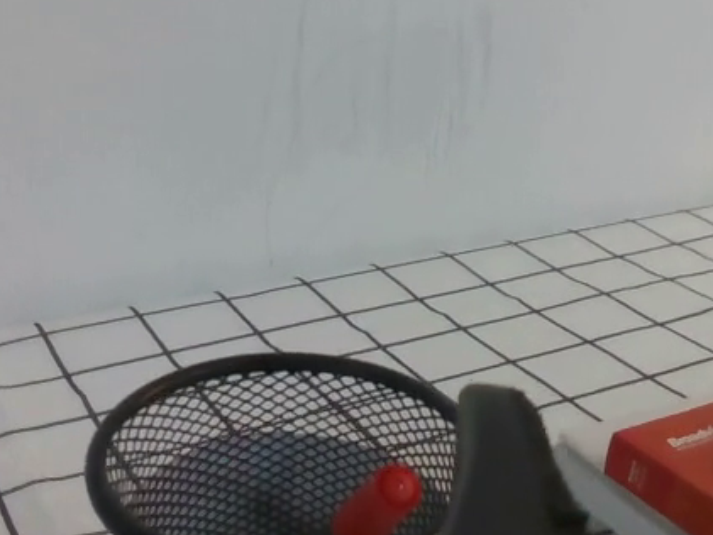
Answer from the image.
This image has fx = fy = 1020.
what is distance of the spot at pixel 326,371 to the camera
No need to be exact.

277 mm

I want to know how far the spot at pixel 431,137 is from the camera. No need to be exact.

591 mm

how far between the pen holder @ 271,478 and the red pen @ 375,505
No need to be exact.

86 mm

Would the pen holder @ 271,478 be more than 670 mm from the camera in this shot?

Nope

Who is nearer to the camera, the spot at pixel 708,347 or the red pen @ 375,505?

The red pen @ 375,505

What's the distance from my viewpoint to the spot at pixel 495,373? No need to be exact.

486 mm

depth from camera for the spot at pixel 398,410
No need to be exact.

269 mm

